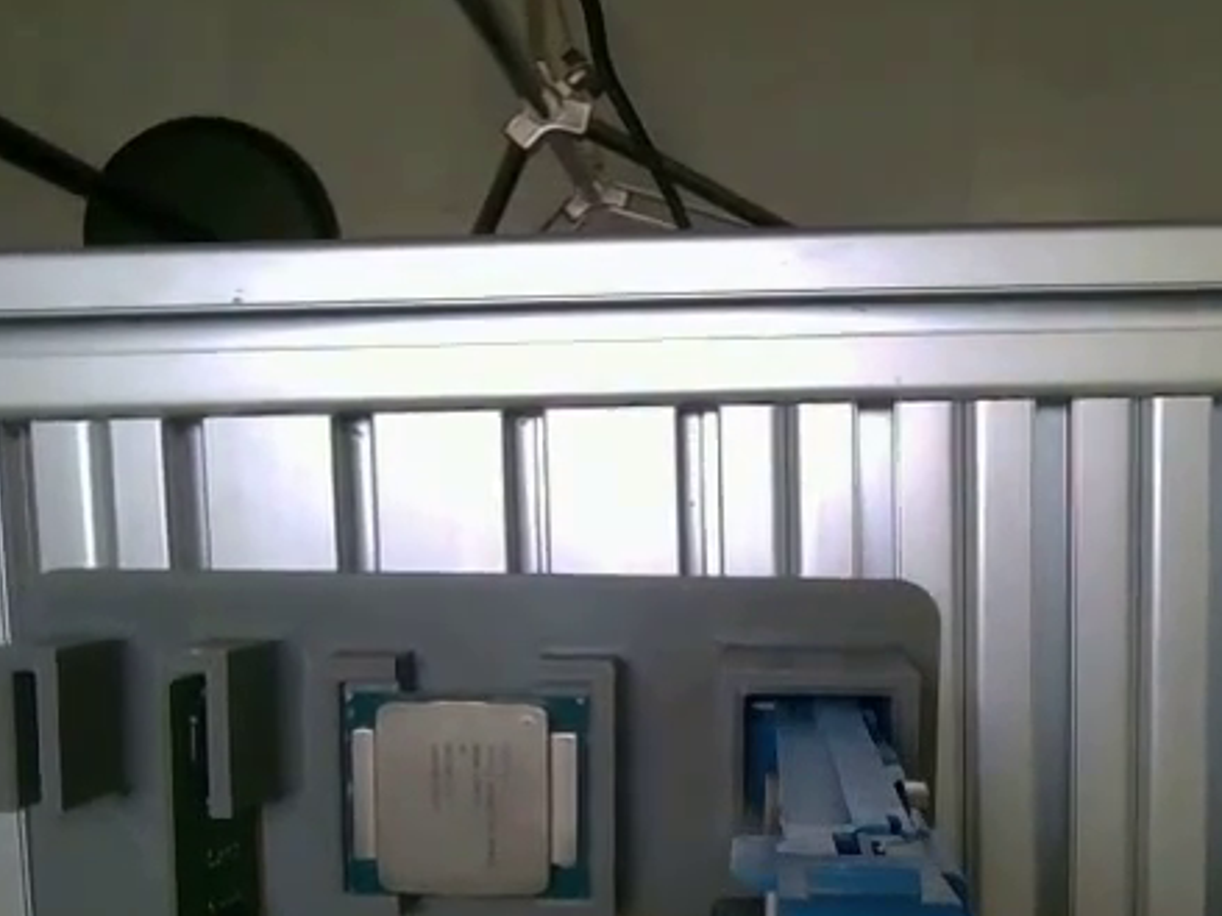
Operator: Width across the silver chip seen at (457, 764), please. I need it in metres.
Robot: 0.037 m
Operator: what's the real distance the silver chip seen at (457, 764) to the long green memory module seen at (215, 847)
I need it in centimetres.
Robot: 5.7 cm
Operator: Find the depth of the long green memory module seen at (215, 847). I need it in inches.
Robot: 9.2 in
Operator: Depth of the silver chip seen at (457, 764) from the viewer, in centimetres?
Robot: 23.1 cm
